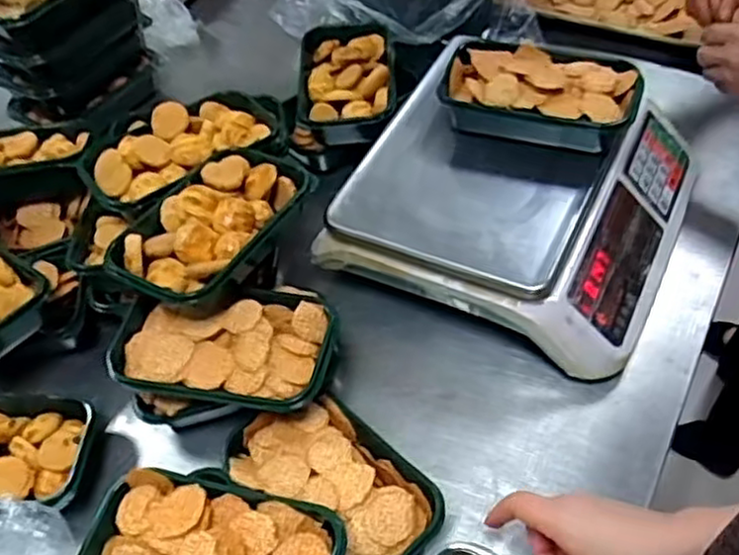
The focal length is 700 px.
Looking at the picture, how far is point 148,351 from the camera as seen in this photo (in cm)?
63.0

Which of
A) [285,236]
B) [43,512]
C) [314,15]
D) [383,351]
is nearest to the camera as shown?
[43,512]

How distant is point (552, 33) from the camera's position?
0.971 metres

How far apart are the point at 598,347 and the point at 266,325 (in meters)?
0.297

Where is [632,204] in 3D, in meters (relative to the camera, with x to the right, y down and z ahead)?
(0.270, -0.073, 0.709)

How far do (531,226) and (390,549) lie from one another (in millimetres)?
311

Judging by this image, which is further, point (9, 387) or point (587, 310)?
point (9, 387)

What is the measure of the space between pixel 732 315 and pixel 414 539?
1.276 meters

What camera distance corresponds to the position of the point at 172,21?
1.048 meters

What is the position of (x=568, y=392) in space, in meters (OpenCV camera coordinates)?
(0.193, 0.111, 0.653)

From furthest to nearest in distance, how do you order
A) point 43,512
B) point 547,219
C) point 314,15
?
point 314,15 → point 547,219 → point 43,512

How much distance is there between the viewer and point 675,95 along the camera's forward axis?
0.896 metres

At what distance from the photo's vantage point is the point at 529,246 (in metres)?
0.626

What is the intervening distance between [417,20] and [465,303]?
0.407 meters

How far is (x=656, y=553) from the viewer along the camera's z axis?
425mm

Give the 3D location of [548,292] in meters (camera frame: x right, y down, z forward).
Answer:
(0.159, 0.015, 0.608)

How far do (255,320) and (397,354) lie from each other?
0.159 metres

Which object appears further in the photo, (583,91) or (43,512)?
(583,91)

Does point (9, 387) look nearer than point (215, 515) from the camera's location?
No

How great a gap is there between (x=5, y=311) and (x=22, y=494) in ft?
0.550

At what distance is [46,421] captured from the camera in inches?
26.21

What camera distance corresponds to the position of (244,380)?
0.595 m

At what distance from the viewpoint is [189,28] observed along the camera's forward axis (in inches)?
42.31
